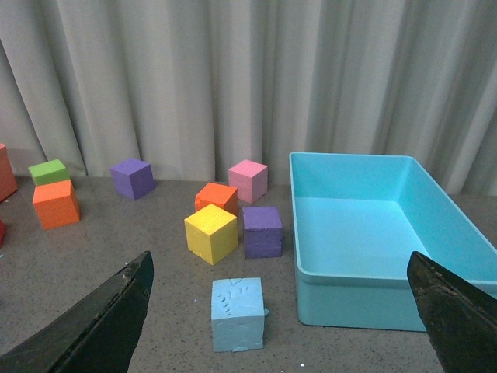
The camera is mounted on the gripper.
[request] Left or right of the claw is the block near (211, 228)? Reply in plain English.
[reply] Should be left.
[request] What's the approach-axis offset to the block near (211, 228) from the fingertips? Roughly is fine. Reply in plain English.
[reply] Roughly 30 centimeters ahead of the tips.
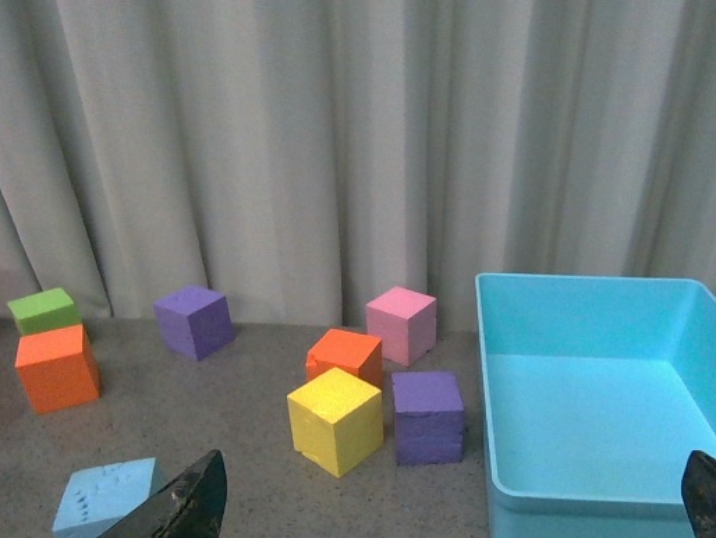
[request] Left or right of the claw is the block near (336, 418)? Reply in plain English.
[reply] Should be left.
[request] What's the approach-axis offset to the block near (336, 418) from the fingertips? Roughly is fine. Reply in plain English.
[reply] Roughly 29 centimeters ahead of the tips.
